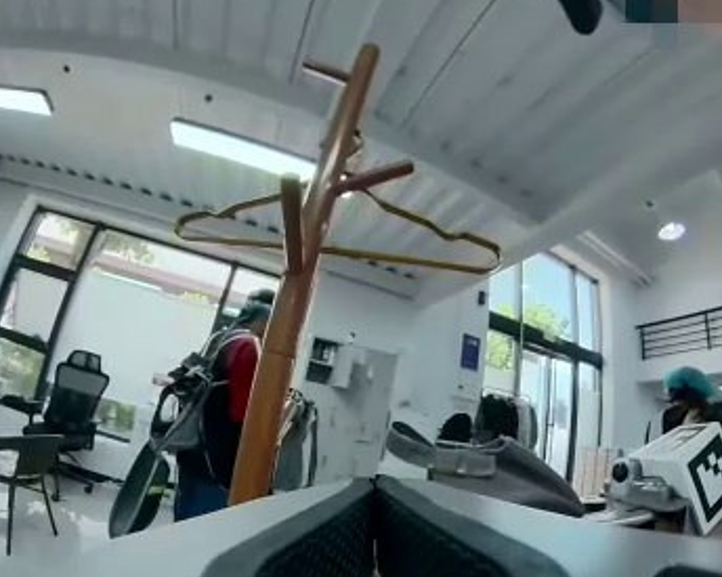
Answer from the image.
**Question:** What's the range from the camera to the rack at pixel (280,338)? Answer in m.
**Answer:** 0.28m

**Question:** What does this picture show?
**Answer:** It shows a bright white room with large windows, seen from a gripper facing a coat stand with a hanger on it, with people, chairs and a grey bag in the background.

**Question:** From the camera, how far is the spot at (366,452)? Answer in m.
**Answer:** 2.68m

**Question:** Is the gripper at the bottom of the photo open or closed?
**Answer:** The gripper looks closed, with its two dark fingers meeting in the middle.

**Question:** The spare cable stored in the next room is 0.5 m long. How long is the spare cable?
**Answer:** The spare cable is 0.5 m long.

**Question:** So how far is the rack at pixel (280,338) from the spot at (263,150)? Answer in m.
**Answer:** 1.81m

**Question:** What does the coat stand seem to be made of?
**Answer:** Brown wood

